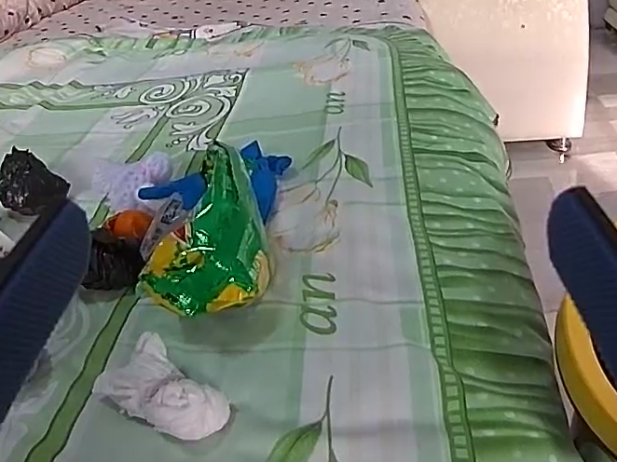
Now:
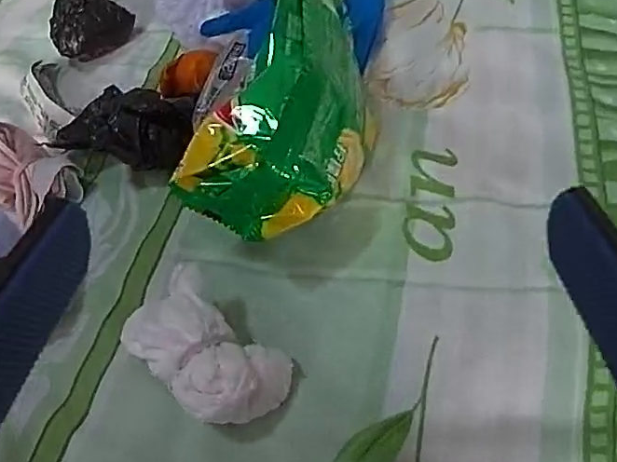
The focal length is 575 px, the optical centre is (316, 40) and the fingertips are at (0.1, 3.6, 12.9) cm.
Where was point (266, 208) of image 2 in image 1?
[211, 291]
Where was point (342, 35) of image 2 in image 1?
[253, 198]
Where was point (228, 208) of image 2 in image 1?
[187, 288]
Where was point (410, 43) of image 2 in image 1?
[296, 214]
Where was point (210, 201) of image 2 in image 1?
[172, 285]
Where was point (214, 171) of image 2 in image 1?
[174, 268]
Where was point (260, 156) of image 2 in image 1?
[208, 258]
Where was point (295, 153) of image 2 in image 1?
[232, 257]
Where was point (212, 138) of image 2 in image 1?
[169, 248]
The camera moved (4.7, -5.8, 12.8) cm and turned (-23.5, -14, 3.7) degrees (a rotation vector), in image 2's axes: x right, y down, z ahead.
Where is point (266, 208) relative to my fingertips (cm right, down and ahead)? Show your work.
Match in image 1: (211, 291)
Lens distortion: too large to triangulate
Estimated depth ≈ 23.4 cm
Right of the camera ≈ -2.1 cm
Down from the camera ≈ 7.0 cm
From the fingertips = (right, down, depth) - fingertips = (-2.1, 7.0, 23.4) - (0.1, 3.6, 12.9) = (-2.2, 3.4, 10.5) cm
If I closed now, would that point be between the fingertips? no
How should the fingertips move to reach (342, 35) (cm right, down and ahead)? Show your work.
Match in image 1: (253, 198)
Lens distortion: small
Without the rotation = (253, 198) rotated by (23.5, 14, -3.7) degrees = (398, -44)
Parallax in y = -44 - 35 = -79 px
Pixels from centre = -44 - 40 = -84 px
Depth = (focal length · move down - pixels from centre · move ahead) / parallax = (575 · (-5.8) - (-84) · 12.8) / (-79) = (-3335 - (-1075.2)) / (-79) = -2259.8 / (-79) = 28.6 cm
Right of the camera = (x - centre x) · depth / focal length = (342 - 316) · 28.6 / 575 = 1.3 cm
Down from the camera = (y - centre y) · depth / focal length = (35 - 40) · 28.6 / 575 = -0.2 cm
From the fingertips = (right, down, depth) - fingertips = (1.3, -0.2, 28.6) - (0.1, 3.6, 12.9) = (1.2, -3.8, 15.7) cm
If I closed now, would that point be between the fingertips? no
